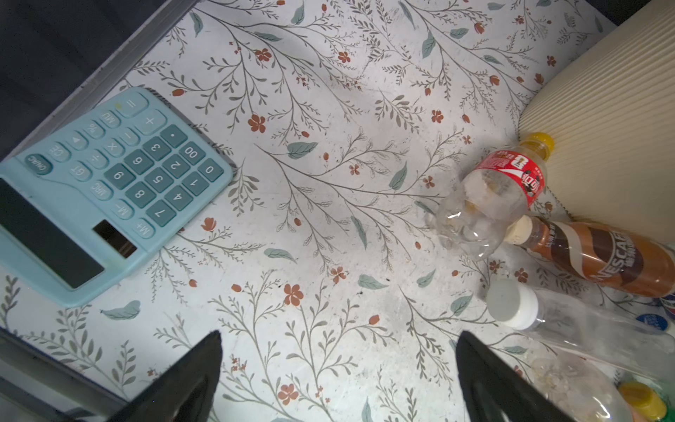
Shifting the gripper to the camera's left: is that moving closer to the brown-labelled bottle at (x=598, y=256)?
A. no
B. yes

A

Of the brown-labelled bottle at (x=598, y=256) and the calculator, how many sit further right in the photo than the calculator: none or one?
A. one
B. none

A

To swap the places of the red-labelled bottle at (x=500, y=190) and the calculator, which way in the image must the red-labelled bottle at (x=500, y=190) move, left or right?
A. left
B. right

A

With y measured upward from the image's bottom edge, is the y of the brown-labelled bottle at (x=598, y=256) greater than the y of the calculator?
A. no
B. yes

A

Does the right half of the photo contain less or more of the red-labelled bottle at (x=500, y=190) than the left half?
A. less
B. more

B

